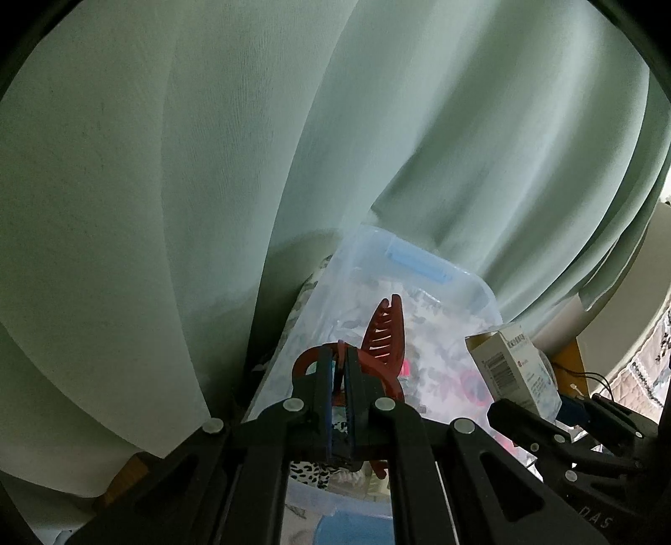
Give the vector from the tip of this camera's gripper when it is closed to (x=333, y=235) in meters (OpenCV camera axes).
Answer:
(0.001, -0.116, 0.275)

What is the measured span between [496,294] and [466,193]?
0.25 m

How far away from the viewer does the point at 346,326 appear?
41.8 cm

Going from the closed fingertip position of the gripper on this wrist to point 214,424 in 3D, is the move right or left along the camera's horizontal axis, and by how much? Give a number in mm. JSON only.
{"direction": "left", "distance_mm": 37}

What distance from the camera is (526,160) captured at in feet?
0.93

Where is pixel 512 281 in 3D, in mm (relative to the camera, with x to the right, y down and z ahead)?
(375, -10, 449)

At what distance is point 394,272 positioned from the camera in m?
0.42

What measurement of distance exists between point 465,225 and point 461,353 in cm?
24.7

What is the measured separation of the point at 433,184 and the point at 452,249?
0.13 meters

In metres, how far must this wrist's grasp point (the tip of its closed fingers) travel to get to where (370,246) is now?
0.28

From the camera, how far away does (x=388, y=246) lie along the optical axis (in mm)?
382

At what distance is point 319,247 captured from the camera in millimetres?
413

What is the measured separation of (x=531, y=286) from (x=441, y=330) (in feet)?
0.76

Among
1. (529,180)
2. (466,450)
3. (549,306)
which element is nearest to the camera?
(466,450)

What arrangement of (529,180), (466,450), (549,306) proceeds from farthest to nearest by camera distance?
(549,306) > (529,180) > (466,450)

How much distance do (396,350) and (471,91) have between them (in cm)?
36.7

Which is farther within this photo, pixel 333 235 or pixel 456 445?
pixel 333 235

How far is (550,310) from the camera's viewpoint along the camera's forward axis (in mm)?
438

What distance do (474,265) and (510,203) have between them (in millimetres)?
151

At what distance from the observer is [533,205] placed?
1.136ft

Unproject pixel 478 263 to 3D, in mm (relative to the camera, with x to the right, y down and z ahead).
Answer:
(290, -46, 460)

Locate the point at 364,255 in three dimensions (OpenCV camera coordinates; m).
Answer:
(0.048, -0.049, 0.403)

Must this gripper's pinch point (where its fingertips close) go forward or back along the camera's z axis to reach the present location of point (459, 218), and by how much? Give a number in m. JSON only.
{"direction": "forward", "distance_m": 0.273}

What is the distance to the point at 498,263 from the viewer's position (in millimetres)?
460

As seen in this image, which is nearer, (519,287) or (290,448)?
(290,448)

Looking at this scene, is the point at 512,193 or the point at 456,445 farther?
the point at 512,193

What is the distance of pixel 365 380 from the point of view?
99mm
